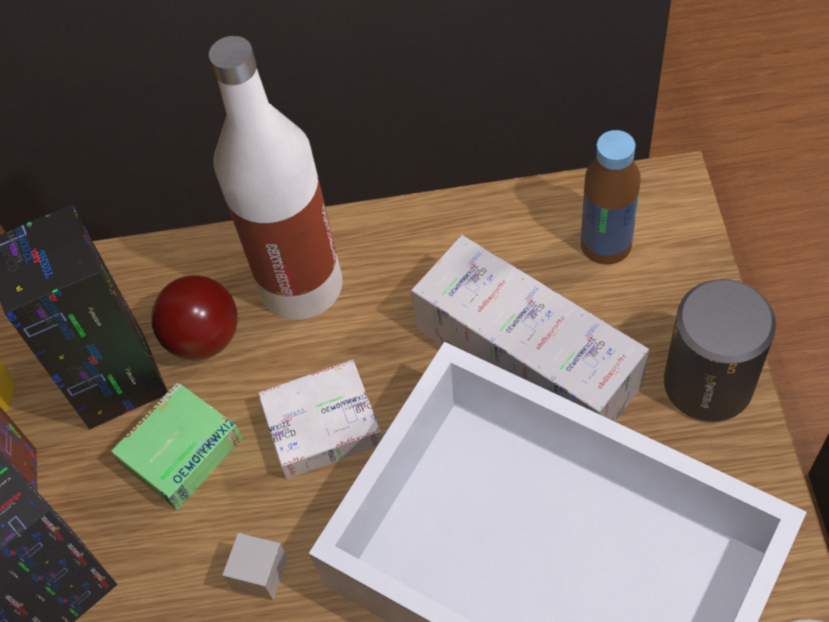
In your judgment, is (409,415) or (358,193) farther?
(358,193)

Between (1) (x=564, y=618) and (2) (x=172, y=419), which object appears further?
(2) (x=172, y=419)

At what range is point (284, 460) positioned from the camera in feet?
3.165

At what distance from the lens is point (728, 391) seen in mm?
930

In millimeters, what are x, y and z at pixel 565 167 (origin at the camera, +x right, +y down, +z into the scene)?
(177, -169, 1406)

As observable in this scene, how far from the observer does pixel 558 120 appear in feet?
4.370

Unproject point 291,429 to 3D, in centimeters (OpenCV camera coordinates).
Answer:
(-10.1, 9.7, 97.8)

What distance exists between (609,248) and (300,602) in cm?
39.9

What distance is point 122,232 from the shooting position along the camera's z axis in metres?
1.409

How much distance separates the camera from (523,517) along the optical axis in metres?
0.948

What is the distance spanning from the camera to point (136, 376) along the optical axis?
0.991 metres

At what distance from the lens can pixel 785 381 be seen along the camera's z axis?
6.504 feet

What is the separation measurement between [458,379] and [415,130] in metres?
0.437

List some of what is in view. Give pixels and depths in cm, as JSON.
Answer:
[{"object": "bottle", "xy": [610, 199], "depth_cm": 98.4}, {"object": "box", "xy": [177, 445], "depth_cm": 97.8}]

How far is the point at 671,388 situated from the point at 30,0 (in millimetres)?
671

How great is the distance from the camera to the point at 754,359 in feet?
2.930

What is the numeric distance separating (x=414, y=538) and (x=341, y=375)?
0.494ft

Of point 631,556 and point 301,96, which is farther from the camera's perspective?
point 301,96
